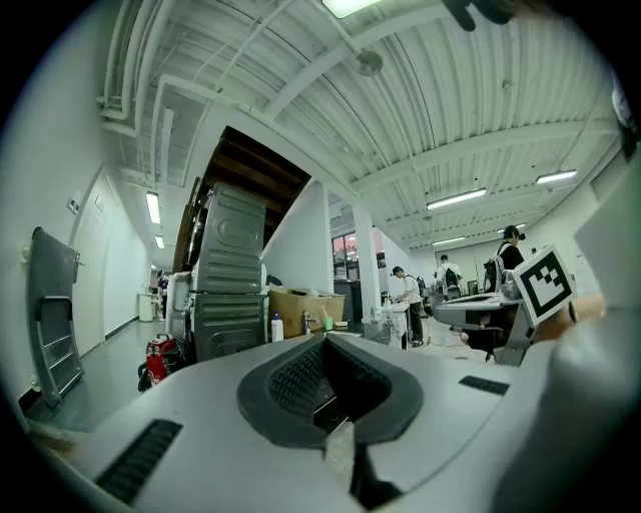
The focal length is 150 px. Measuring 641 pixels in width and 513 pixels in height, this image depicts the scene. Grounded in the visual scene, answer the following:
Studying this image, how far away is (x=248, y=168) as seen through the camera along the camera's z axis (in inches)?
66.01

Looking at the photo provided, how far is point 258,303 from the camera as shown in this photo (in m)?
1.119

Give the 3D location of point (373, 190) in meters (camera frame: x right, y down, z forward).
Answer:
(0.933, -1.272, 2.661)

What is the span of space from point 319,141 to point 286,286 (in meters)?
2.045

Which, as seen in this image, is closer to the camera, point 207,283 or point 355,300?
point 207,283

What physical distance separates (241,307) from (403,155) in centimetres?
266.1

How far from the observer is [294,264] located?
2.199 m

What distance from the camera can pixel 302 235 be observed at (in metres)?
2.188

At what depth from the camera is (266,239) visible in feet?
8.341

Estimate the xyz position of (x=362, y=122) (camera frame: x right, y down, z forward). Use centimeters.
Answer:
(43.8, -154.9, 137.1)

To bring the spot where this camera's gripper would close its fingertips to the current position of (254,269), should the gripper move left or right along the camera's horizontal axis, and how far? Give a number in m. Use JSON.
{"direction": "left", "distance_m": 0.554}

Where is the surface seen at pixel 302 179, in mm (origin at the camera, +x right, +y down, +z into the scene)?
(-305, -1160, 2095)

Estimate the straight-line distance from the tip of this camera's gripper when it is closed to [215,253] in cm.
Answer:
111.3

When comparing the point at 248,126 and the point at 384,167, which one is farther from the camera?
the point at 384,167

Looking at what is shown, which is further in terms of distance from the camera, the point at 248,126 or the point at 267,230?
the point at 267,230

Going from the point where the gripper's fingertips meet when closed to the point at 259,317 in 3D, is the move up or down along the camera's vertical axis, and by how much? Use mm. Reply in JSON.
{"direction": "down", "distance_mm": 410}

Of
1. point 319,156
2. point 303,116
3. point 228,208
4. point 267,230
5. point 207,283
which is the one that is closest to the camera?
point 207,283

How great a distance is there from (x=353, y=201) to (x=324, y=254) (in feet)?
4.186

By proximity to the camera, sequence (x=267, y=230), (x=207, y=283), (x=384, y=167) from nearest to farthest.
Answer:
1. (x=207, y=283)
2. (x=384, y=167)
3. (x=267, y=230)

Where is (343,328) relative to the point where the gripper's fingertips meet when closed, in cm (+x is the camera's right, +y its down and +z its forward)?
(15.3, 52.8, 108.3)

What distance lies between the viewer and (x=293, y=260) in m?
2.234

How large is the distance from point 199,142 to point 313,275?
2.048 meters

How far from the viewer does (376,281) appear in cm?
233.5

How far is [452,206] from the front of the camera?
2.892m

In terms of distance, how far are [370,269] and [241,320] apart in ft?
6.346

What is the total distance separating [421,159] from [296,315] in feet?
8.229

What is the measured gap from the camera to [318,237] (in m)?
1.975
